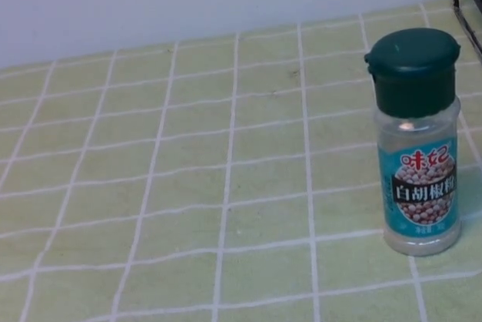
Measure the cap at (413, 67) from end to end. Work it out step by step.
True size ≈ 3.8 cm
Endpoints: (408, 28), (421, 116)
Size in pixels = √((421 - 408)² + (116 - 28)²) = 89 px
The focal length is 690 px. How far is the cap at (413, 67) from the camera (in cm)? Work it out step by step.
Distance = focal length · true size / size in pixels = 690 · 3.8 / 89 = 29.5 cm
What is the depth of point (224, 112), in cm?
46.4
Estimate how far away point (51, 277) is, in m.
0.359
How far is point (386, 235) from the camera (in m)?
0.347
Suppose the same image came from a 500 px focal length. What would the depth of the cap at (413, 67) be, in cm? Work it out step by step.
Distance = focal length · true size / size in pixels = 500 · 3.8 / 89 = 21.3 cm
